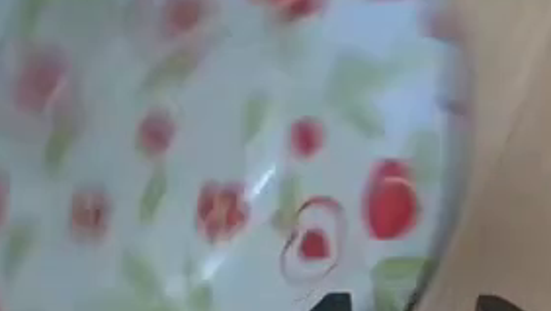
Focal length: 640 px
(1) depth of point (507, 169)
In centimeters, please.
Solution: 16.4
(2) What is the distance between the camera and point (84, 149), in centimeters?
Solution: 17.4
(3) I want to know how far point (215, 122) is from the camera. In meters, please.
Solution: 0.170
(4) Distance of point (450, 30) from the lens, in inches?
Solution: 6.6
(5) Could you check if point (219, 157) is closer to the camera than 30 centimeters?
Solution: yes
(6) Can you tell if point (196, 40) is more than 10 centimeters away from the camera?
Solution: yes
